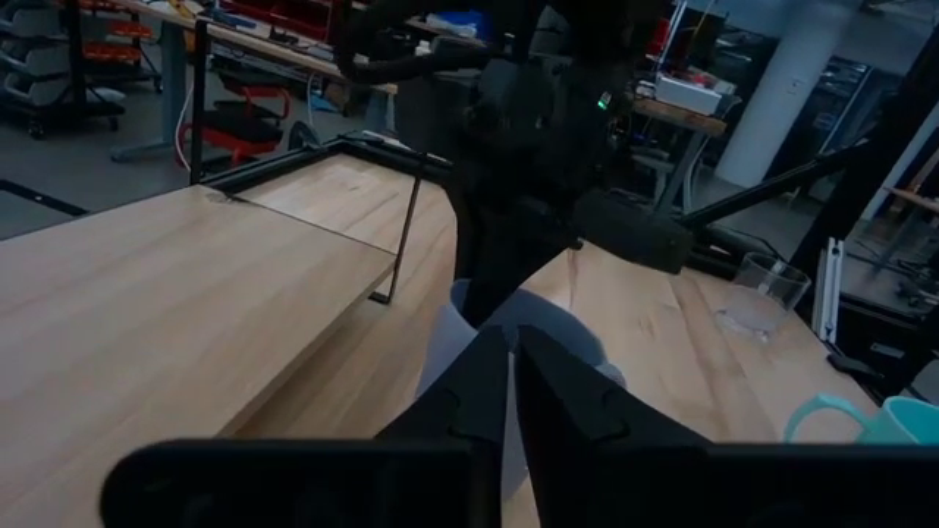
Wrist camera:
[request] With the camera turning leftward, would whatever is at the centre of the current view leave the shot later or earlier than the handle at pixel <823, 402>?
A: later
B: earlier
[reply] A
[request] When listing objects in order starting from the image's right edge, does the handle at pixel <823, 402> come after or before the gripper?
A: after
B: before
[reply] B
